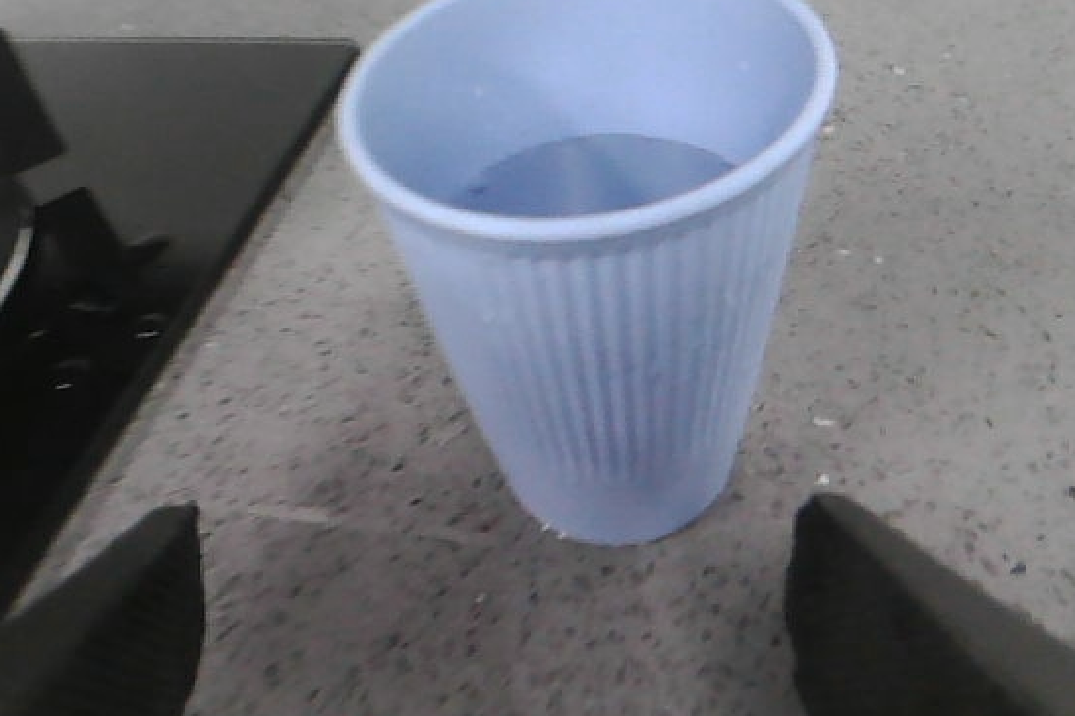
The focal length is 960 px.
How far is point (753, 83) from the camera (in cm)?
18.2
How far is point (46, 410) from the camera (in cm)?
26.8
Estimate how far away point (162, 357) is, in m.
0.28
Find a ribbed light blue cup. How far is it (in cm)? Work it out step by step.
Pixel: (602, 337)
Opposite edges: (358, 172), (778, 285)
Size in pixels = sqrt((778 - 358)**2 + (285 - 172)**2) = 435 px
True size ~ 7.4 cm
Depth = focal length * true size / size in pixels = 960 * 7.4 / 435 = 16.3 cm
